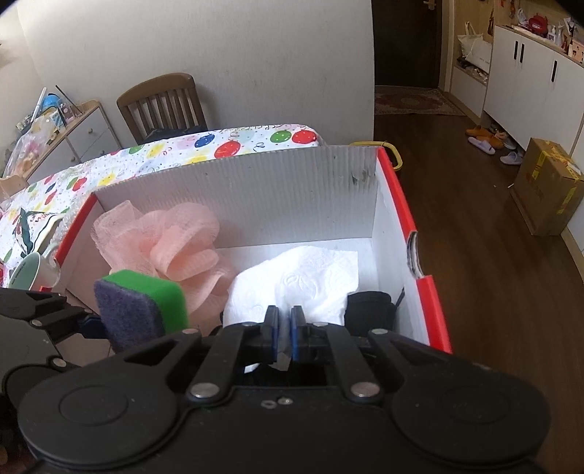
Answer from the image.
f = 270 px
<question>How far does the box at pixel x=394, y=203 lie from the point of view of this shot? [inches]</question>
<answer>6.3in</answer>
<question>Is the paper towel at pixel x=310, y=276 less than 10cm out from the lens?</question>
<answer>no</answer>
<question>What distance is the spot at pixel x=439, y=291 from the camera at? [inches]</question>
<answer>38.1in</answer>
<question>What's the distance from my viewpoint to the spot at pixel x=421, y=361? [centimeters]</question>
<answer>7.2cm</answer>
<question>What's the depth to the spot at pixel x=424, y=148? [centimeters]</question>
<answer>157.8cm</answer>
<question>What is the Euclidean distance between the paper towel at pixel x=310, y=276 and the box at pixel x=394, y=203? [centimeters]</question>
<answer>7.0cm</answer>
